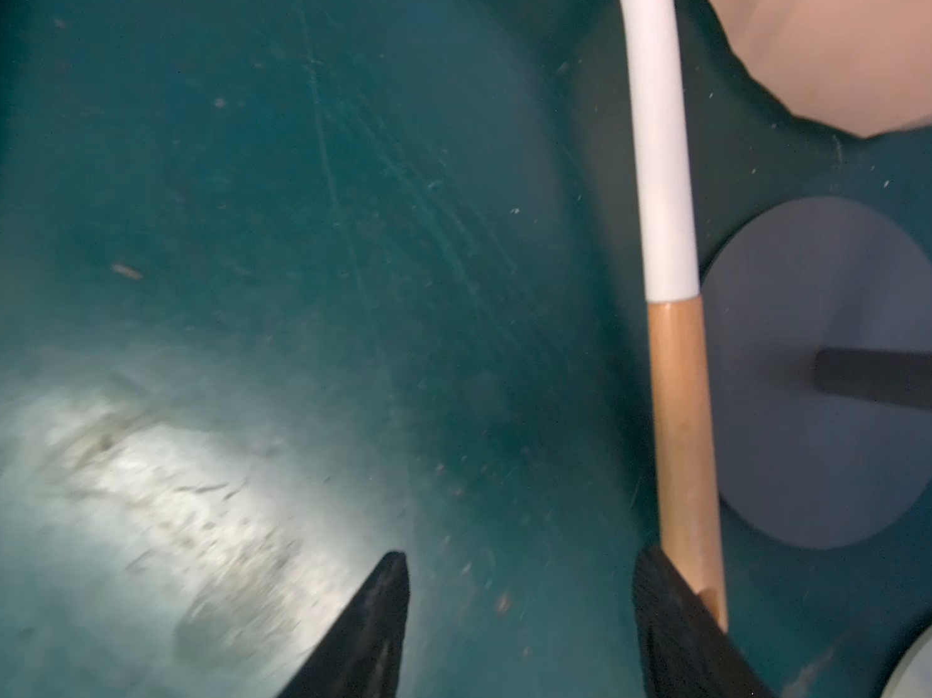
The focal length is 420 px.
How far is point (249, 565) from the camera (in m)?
0.141
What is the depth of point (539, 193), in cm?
16.1
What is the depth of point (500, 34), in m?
0.158
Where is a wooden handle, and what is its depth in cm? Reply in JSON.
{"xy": [690, 521], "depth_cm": 13.5}
